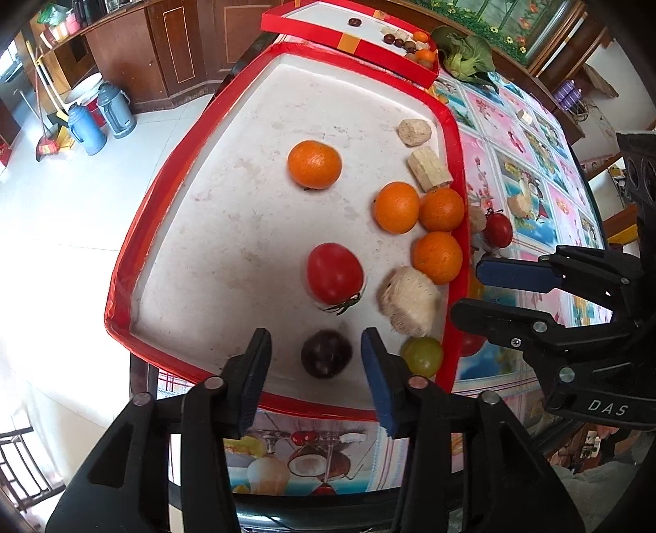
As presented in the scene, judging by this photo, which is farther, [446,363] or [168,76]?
[168,76]

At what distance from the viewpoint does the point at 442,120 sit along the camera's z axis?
22.1 centimetres

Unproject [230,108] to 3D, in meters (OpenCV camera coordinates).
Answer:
(-0.067, -0.127, 0.162)

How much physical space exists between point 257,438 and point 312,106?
0.264m

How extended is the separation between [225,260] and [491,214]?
230 millimetres

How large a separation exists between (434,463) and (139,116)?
1774mm

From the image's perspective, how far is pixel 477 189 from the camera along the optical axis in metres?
0.220

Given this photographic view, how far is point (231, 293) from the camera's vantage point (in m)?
0.141

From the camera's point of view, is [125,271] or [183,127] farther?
[183,127]

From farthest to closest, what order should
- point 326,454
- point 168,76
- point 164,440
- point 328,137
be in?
point 168,76 > point 328,137 > point 326,454 > point 164,440

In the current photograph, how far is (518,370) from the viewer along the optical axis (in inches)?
6.65

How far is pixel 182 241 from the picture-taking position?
142mm

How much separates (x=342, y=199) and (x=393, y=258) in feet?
0.181

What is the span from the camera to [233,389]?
7.5 centimetres

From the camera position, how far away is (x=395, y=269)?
0.169 meters

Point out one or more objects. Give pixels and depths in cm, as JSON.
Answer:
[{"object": "red-rimmed white tray", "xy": [135, 229], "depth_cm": 11.0}, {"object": "dark plum", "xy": [326, 353], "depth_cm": 12.4}, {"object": "green fruit", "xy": [422, 354], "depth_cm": 13.9}, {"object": "red tomato", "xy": [497, 229], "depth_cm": 18.3}]

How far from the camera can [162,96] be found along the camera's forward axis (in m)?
0.980

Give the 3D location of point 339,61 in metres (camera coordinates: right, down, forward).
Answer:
(0.025, -0.218, 0.198)
